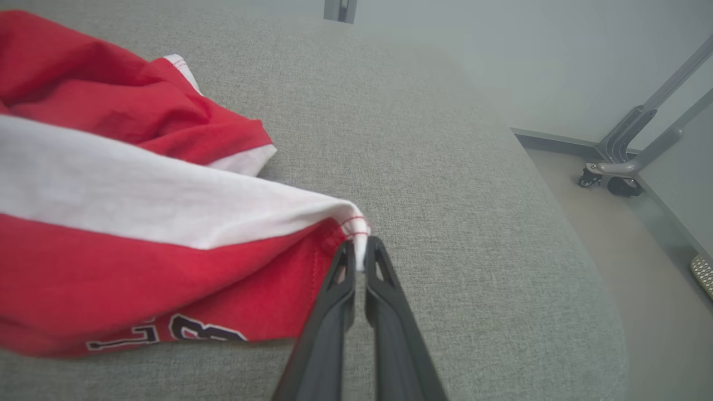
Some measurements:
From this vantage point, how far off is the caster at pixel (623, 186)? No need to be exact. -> approximately 852 mm
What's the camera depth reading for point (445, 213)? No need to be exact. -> approximately 176 mm
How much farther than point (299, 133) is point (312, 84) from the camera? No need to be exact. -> approximately 39 mm
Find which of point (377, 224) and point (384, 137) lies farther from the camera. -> point (384, 137)
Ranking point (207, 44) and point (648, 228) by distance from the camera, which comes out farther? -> point (648, 228)
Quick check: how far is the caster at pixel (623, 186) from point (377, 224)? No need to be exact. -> approximately 1099 mm
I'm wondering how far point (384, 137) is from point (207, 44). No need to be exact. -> approximately 177 mm
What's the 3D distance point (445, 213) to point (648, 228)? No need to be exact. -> approximately 1060 mm
